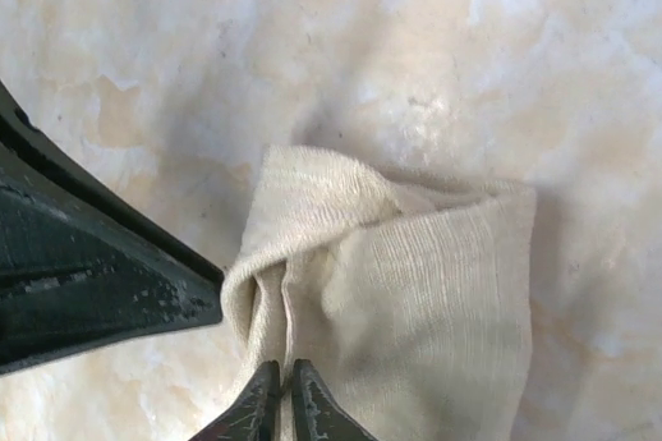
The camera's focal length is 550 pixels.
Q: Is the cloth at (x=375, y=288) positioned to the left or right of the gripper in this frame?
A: right
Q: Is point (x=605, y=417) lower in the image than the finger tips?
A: yes
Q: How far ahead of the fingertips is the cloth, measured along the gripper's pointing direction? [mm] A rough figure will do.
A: 13
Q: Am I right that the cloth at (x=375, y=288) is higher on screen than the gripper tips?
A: yes
